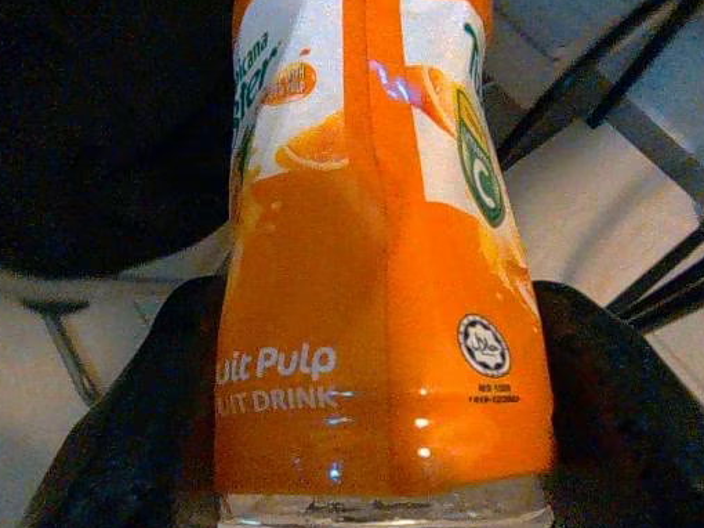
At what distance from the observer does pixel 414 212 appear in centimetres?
7.2

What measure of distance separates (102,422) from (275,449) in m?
0.020

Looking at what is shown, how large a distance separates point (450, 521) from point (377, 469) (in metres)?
0.021

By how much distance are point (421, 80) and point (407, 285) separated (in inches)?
1.45

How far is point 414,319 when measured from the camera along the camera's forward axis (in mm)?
65

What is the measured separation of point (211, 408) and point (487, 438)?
0.111ft

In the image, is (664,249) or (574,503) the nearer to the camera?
(574,503)

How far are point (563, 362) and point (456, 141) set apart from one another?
3.4 cm

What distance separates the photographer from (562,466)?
7.5 centimetres

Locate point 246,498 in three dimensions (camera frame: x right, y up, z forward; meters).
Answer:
(-0.013, -0.029, 0.068)

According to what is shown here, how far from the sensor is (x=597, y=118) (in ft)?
2.591

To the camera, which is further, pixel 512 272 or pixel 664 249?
pixel 664 249

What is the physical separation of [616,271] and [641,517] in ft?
2.345

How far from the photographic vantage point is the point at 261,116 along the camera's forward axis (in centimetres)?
8.9

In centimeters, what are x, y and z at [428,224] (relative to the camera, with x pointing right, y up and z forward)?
(1.0, 0.5, 7.2)

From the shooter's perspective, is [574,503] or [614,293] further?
[614,293]

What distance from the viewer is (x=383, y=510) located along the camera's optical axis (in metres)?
0.067

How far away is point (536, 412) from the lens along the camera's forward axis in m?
0.072

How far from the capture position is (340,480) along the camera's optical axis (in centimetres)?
6.1

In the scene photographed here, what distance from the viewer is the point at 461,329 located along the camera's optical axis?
6.7 cm

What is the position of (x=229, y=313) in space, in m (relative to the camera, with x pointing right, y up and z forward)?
(-0.016, -0.007, 0.075)
